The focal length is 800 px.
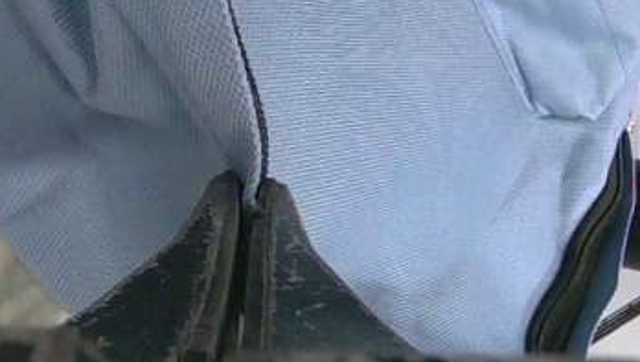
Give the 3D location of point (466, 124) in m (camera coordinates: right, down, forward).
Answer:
(0.049, -0.020, 0.271)

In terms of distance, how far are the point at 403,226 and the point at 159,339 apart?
17.6cm

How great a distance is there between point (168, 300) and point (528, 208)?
0.776 ft

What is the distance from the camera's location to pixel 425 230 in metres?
0.257

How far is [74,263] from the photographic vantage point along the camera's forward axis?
18.9 cm

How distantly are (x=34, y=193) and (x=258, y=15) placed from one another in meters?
0.074

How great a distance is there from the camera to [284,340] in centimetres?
7.8

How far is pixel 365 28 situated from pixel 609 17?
113mm

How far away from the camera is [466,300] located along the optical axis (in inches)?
10.90

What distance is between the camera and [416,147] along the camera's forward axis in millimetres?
252

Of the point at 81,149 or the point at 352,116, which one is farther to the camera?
the point at 352,116

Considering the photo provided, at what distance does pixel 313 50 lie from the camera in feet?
0.728

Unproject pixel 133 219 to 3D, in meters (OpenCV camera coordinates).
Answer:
(-0.043, 0.009, 0.182)

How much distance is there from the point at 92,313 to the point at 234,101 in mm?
55

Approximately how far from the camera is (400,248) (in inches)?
9.73

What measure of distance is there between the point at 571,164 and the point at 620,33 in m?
0.055

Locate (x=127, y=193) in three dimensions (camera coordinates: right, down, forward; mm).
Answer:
(-44, 3, 180)

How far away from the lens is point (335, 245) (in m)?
0.224

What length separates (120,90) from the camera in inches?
6.19
